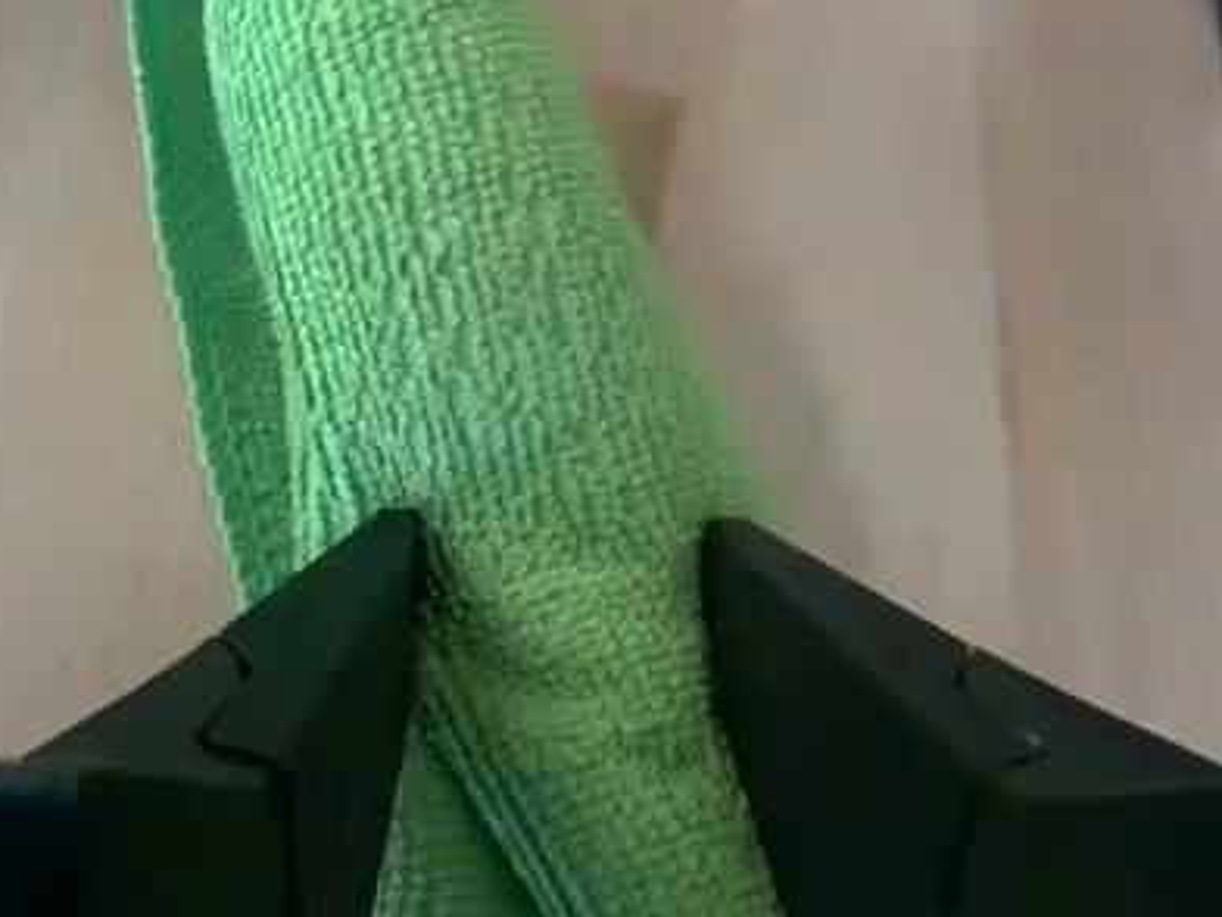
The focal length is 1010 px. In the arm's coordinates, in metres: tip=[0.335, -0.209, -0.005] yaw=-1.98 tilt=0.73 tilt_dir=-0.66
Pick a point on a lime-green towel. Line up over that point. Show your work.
Lime-green towel: pixel (437, 366)
Spot straight below the gripper: (578, 569)
Gap right in the picture ≈ -0.018 m
Gap up in the picture ≈ 0.018 m
Picture right, in the arm's axes = (cos(yaw), sin(yaw)) = (cos(-1.98), sin(-1.98)) = (-0.398, -0.917)
Picture up, in the arm's axes = (-sin(yaw), cos(yaw)) = (0.917, -0.398)
Move = gap right * picture right + gap up * picture up = -0.018 * (-0.398, -0.917) + 0.018 * (0.917, -0.398) = (0.024, 0.009) m
Goal = tip + move = (0.335, -0.209) + (0.024, 0.009) = (0.359, -0.200) m
Distance to move = sqrt(0.024^2 + 0.009^2) = 0.026 m
Lined up to begin with (within 0.02 m)? 0.026 >= 0.02, so no
